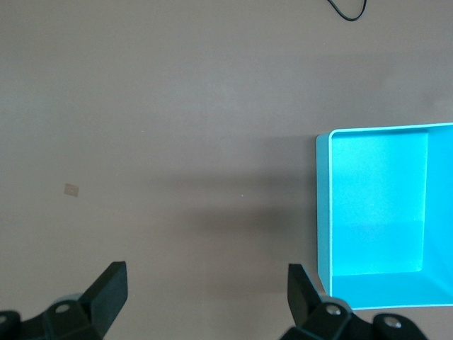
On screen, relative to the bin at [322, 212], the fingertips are lower.
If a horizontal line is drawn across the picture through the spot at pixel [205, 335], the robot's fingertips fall above it.
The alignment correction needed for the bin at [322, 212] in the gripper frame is 7.6 in right and 2.3 in down.
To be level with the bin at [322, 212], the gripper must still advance 13.7 in.
